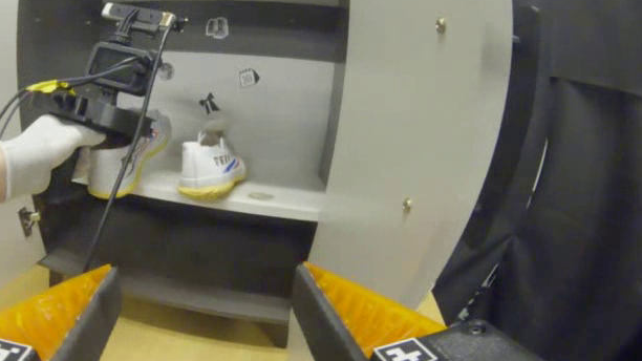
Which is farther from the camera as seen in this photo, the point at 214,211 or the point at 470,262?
the point at 470,262

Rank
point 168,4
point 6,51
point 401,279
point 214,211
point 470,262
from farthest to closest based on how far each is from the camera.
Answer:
1. point 470,262
2. point 214,211
3. point 168,4
4. point 6,51
5. point 401,279

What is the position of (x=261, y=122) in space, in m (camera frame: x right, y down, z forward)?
(-0.114, -0.129, 0.642)

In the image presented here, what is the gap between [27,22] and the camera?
30.0cm

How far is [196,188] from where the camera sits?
36.2 cm

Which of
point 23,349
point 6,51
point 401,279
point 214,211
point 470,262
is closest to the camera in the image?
point 23,349

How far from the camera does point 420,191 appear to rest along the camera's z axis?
0.16m

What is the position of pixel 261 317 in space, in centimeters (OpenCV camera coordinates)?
(-7.1, 23.2, 45.9)

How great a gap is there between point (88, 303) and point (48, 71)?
52.6 centimetres

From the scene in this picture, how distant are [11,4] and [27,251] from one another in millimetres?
454

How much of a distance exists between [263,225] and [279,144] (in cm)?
19.6

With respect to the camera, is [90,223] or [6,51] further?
[90,223]

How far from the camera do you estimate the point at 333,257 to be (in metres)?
0.32

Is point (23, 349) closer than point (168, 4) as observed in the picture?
Yes

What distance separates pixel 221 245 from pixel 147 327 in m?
0.23

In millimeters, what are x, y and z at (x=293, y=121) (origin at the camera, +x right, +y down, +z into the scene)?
(-52, -130, 646)

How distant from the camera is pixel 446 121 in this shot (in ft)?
0.46

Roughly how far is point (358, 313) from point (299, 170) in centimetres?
57.9

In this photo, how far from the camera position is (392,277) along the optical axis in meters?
0.17

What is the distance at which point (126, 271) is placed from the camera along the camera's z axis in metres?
0.47

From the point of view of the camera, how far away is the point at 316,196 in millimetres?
467

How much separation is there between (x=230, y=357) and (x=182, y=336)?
0.318ft

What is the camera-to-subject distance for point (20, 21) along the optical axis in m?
0.28
